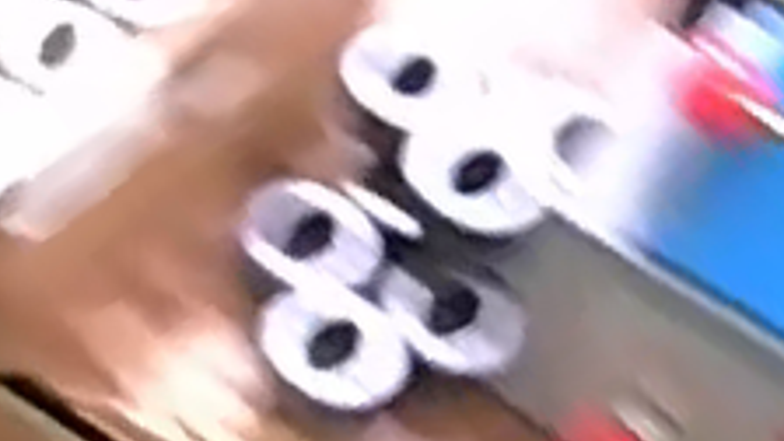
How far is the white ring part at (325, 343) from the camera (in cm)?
99.0
